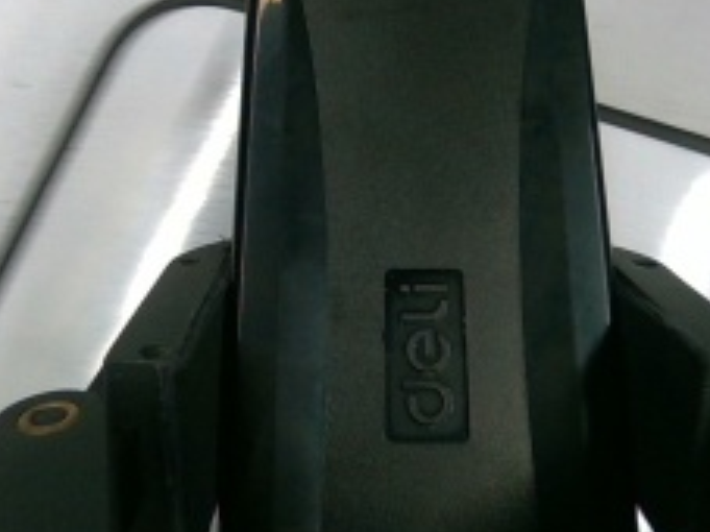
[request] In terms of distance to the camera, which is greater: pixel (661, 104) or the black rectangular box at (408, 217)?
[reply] pixel (661, 104)
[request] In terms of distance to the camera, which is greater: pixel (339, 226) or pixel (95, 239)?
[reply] pixel (95, 239)
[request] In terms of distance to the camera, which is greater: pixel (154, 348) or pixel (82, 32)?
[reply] pixel (82, 32)
